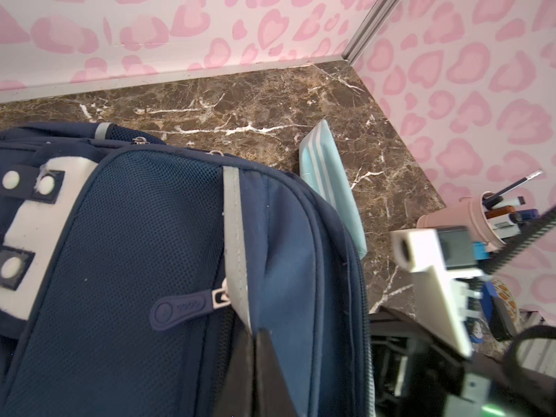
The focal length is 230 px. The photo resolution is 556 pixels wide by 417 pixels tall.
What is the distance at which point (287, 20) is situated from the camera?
0.484 m

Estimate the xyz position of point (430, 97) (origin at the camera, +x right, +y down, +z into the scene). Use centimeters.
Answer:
(36.2, -25.0, 60.4)

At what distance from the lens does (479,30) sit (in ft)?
1.671

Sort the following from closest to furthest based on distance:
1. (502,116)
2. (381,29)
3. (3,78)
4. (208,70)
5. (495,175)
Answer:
1. (3,78)
2. (208,70)
3. (502,116)
4. (495,175)
5. (381,29)

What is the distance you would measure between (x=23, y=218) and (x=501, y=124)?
2.509 ft

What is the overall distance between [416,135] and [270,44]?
0.430 metres

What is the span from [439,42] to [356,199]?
1.290 ft

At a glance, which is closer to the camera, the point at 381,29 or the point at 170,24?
the point at 170,24

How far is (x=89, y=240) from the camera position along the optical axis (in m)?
0.131

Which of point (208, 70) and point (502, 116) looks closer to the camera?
point (208, 70)

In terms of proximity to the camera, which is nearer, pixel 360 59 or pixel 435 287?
pixel 435 287

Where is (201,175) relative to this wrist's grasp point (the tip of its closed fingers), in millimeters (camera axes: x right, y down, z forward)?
(-37, -70, 48)

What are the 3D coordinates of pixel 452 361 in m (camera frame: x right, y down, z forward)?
(0.113, 0.094, 0.167)

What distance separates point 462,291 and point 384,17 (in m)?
0.658

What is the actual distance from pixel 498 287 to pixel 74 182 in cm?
70.2

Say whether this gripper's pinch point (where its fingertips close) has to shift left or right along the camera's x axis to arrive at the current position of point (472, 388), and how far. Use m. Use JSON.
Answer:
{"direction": "right", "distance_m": 0.133}

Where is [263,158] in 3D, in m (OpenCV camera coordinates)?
(-0.030, -0.084, 0.422)

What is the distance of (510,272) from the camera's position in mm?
599

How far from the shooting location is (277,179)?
141 millimetres

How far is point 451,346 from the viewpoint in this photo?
0.176 meters

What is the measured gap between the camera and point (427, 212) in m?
0.557

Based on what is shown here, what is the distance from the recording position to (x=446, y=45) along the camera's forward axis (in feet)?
1.811

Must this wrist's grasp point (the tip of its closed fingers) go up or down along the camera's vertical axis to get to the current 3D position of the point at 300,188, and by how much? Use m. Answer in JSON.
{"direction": "up", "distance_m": 0.062}

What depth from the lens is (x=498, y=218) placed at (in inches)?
15.90

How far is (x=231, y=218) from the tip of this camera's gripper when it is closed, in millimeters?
51

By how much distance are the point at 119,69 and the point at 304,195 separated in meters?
0.425

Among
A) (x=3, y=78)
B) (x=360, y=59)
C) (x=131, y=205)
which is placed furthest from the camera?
(x=360, y=59)
